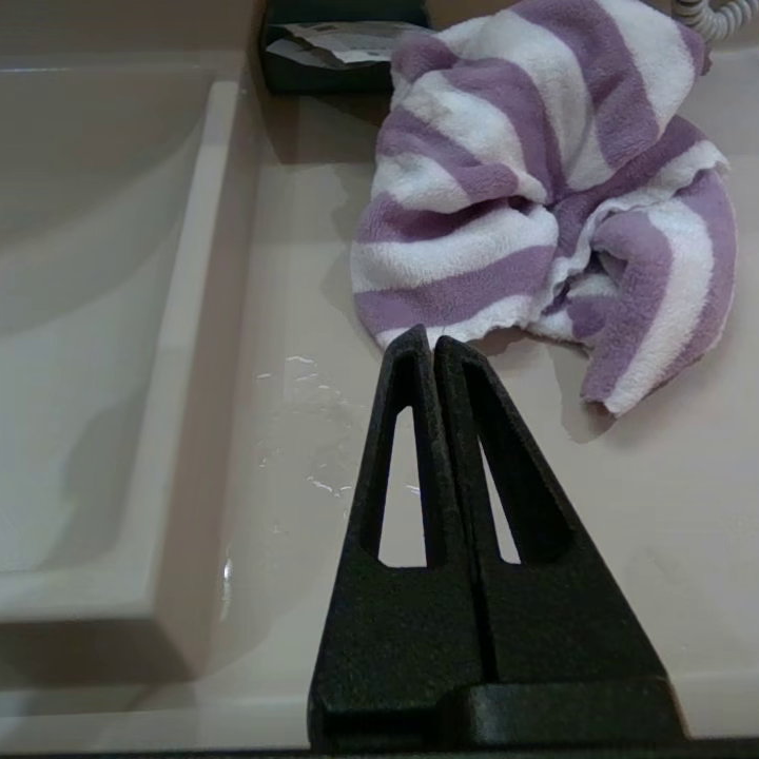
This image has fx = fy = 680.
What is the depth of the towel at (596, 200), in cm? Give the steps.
Physical span ≈ 16.6 cm
Opposite edges: (376, 154), (735, 230)
Apparent span = √((735 - 376)² + (230 - 154)²) = 367 px
Depth = focal length · physical span / apparent span = 680 · 16.6 / 367 = 30.8 cm
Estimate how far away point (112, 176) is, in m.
0.403
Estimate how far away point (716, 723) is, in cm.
21.5
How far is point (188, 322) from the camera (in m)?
0.264
